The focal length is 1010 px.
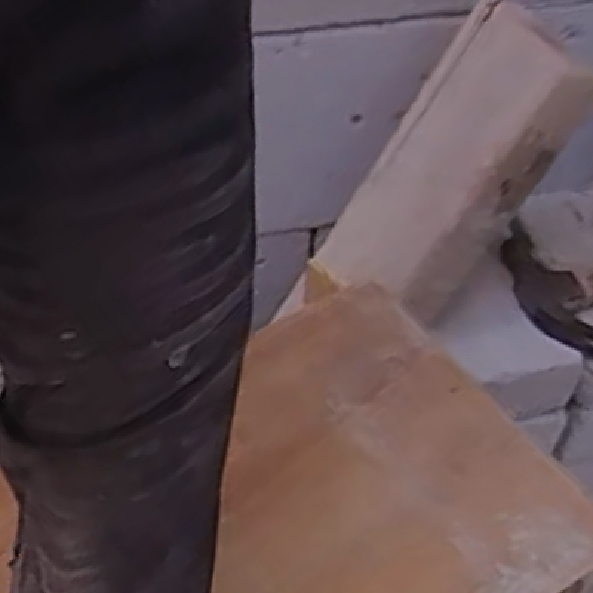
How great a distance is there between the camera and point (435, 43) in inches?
31.99

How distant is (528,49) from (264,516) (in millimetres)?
388

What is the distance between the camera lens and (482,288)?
871 mm

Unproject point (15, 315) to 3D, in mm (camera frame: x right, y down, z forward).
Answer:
(-88, 6, 314)

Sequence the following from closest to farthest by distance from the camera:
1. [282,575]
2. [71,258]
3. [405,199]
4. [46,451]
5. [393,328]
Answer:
[71,258] → [46,451] → [282,575] → [393,328] → [405,199]

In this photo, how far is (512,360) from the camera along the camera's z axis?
84.4cm

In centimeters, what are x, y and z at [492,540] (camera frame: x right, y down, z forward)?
(9.7, 12.1, 50.0)

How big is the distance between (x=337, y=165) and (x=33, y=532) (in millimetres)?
574

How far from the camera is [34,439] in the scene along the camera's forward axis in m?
0.323

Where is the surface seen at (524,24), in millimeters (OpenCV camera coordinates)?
(155, -184, 731)

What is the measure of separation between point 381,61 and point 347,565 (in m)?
0.456

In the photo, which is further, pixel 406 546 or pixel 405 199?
pixel 405 199

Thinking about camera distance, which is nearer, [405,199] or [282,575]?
[282,575]

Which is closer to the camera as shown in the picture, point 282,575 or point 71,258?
point 71,258

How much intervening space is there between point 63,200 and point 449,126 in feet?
1.661

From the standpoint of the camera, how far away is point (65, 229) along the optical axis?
288mm

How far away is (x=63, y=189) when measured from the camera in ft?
0.929

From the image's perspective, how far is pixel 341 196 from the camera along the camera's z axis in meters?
0.881

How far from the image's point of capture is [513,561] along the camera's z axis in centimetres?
49.1

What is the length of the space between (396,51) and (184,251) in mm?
549

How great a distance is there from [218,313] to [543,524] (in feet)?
0.869

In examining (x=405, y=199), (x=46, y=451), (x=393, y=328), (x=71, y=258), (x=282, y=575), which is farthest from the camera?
(x=405, y=199)

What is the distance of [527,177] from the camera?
72.7 centimetres
